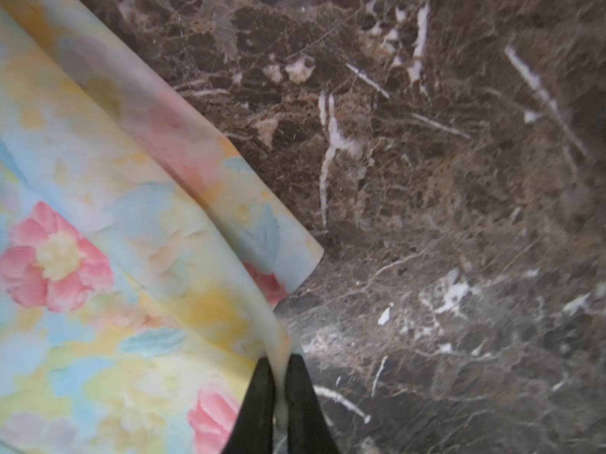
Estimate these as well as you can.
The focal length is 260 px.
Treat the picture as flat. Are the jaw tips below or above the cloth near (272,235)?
Below

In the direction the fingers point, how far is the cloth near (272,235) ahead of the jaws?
2.5 inches

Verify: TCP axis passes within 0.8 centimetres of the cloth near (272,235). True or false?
False

